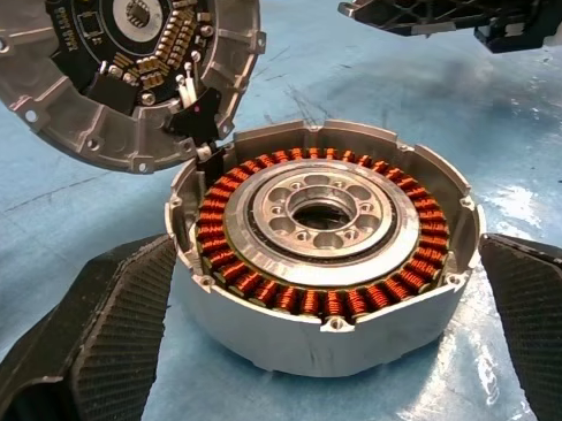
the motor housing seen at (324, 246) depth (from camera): 13 centimetres
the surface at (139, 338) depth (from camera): 8 centimetres
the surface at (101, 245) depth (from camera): 17 centimetres
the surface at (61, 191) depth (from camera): 19 centimetres
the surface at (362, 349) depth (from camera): 11 centimetres
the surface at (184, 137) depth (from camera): 15 centimetres
